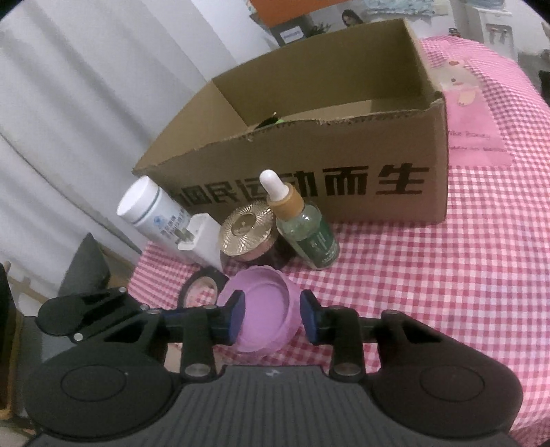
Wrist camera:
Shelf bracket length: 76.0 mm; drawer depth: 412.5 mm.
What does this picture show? It shows a table with a patterned cloth, holding an open brown box, a small glass dropper bottle, a black game controller and several other small items.
I need to know: is the cardboard box at pixel (309, 137) over 300mm from the camera? Answer yes or no. No.
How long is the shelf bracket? 76.0 mm
Can you see whether the point at pixel (86, 102) or point (387, 83) is farther from the camera? The point at pixel (86, 102).
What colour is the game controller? The game controller is black.
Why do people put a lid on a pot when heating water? A lid keeps the heat in, so the water boils sooner.
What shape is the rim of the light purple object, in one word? Round
What depth does the camera see the green dropper bottle at pixel (303, 226) at? 164mm.
